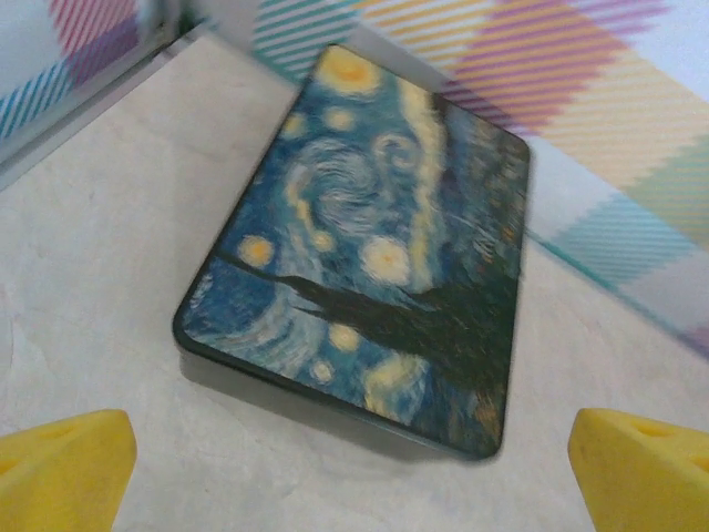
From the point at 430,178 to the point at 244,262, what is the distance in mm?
137

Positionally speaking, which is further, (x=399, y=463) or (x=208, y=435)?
(x=399, y=463)

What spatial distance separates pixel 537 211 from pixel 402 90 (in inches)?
7.51

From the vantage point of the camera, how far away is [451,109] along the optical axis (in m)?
0.323

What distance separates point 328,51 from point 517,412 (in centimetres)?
30.4

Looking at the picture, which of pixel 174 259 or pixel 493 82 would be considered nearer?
pixel 174 259

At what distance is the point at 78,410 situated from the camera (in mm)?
245

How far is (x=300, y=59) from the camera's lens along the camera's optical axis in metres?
0.406

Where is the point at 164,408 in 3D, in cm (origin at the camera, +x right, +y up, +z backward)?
(-11.0, -8.4, -25.9)

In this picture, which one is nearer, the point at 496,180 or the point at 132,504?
the point at 132,504

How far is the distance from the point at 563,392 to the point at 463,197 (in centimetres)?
19.2

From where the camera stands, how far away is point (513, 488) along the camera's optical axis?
1.009ft

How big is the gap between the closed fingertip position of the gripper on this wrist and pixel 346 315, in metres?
0.134

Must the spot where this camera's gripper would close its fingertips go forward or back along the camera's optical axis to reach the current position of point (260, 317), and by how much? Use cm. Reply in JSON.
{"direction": "forward", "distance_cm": 11.8}

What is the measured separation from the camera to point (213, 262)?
21.5cm

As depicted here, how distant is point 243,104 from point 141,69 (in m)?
0.108

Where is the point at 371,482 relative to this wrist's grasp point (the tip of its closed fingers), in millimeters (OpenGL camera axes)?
(14, -103, -186)

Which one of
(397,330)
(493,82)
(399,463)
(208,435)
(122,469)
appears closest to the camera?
(122,469)

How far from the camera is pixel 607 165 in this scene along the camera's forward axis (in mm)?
355

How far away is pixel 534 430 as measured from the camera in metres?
0.332

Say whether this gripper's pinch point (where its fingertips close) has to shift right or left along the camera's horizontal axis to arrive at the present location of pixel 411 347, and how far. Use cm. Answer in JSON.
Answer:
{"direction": "right", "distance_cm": 3.3}

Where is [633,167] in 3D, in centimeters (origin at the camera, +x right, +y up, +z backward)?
(23.0, 8.0, -34.7)

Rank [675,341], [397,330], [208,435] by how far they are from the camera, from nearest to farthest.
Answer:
1. [397,330]
2. [208,435]
3. [675,341]

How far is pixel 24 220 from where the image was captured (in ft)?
0.914

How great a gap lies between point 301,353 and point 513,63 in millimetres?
274

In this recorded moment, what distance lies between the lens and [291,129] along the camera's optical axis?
0.267m

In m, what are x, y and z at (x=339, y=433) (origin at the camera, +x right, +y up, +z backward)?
(-0.006, -0.109, -0.285)
